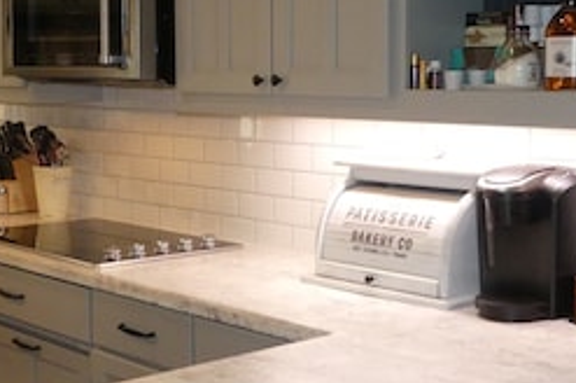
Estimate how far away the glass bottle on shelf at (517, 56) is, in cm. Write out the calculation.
Opposite edges: (518, 16), (516, 88)
Real size ≈ 15.4 cm
Size in pixels = sqrt((518 - 516)^2 + (88 - 16)^2) = 72 px
Focal length ≈ 1150 px
Depth = focal length * real size / size in pixels = 1150 * 15.4 / 72 = 246.0 cm
